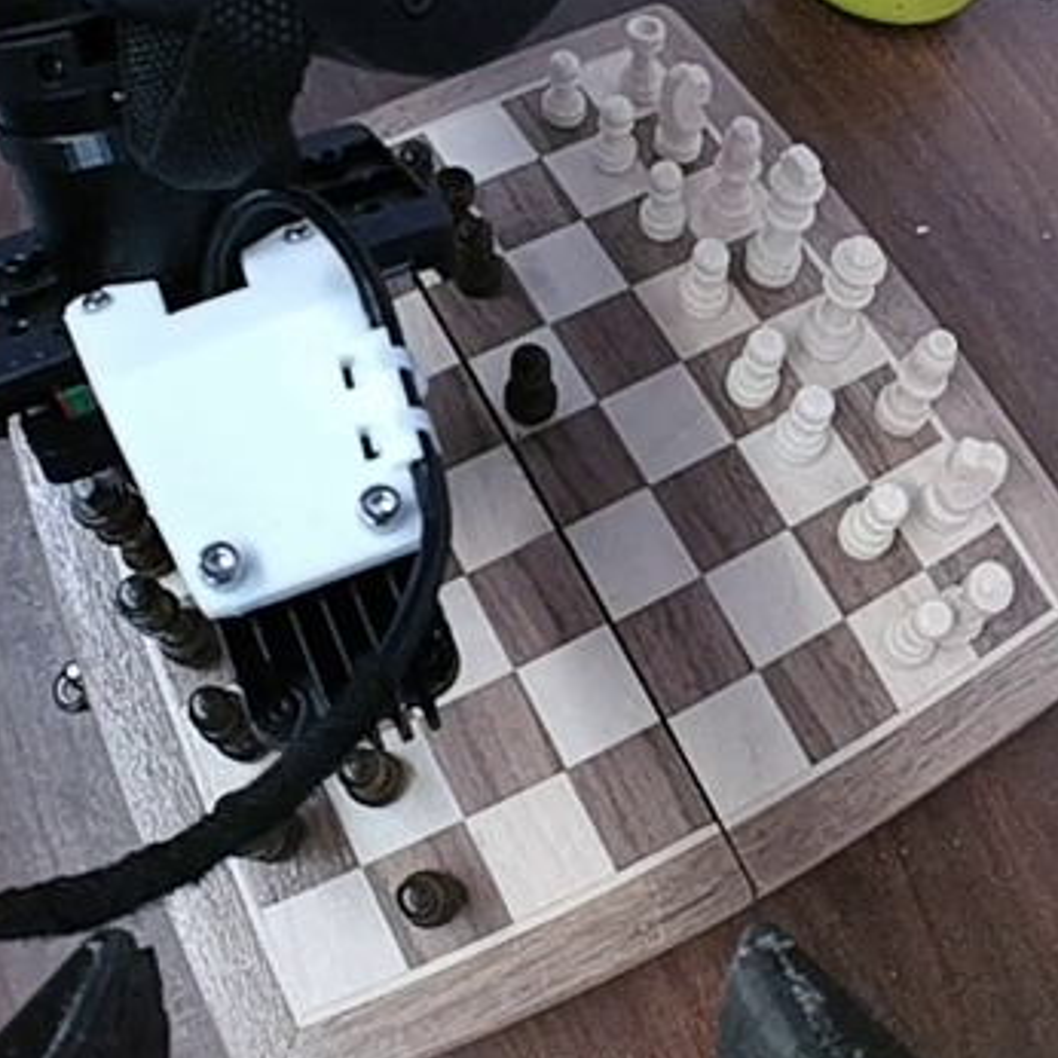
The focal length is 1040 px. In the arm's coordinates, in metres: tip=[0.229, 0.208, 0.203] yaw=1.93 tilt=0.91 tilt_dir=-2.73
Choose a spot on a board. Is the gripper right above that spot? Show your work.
Board: at (686, 717)
Going straight down, the gripper lands at: (487, 955)
Gap right in the picture ≈ 0.054 m
Gap up in the picture ≈ 0.060 m
Picture right, in the arm's axes = (cos(yaw), sin(yaw)) = (cos(1.93), sin(1.93)) = (-0.352, 0.936)
Picture up, in the arm's axes = (-sin(yaw), cos(yaw)) = (-0.936, -0.352)
Move = gap right × picture right + gap up × picture up = 0.054 × (-0.352, 0.936) + 0.060 × (-0.936, -0.352) = (-0.075, 0.029) m
New position = tip + move = (0.229, 0.208) + (-0.075, 0.029) = (0.154, 0.237) m
Distance to move = √((-0.075)² + 0.029²) = 0.080 m
Lined up (within 0.02 m)? 0.080 ≥ 0.02, so no
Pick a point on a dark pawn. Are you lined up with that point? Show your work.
Dark pawn: at (530, 386)
Going straight down, the gripper lands at: (487, 955)
Gap right in the picture ≈ 0.019 m
Gap up in the picture ≈ 0.152 m
Picture right, in the arm's axes = (cos(yaw), sin(yaw)) = (cos(1.93), sin(1.93)) = (-0.352, 0.936)
Picture up, in the arm's axes = (-sin(yaw), cos(yaw)) = (-0.936, -0.352)
Move = gap right × picture right + gap up × picture up = 0.019 × (-0.352, 0.936) + 0.152 × (-0.936, -0.352) = (-0.149, -0.036) m
New position = tip + move = (0.229, 0.208) + (-0.149, -0.036) = (0.080, 0.172) m
Distance to move = √((-0.149)² + (-0.036)²) = 0.153 m
Lined up (within 0.02 m)? 0.153 ≥ 0.02, so no
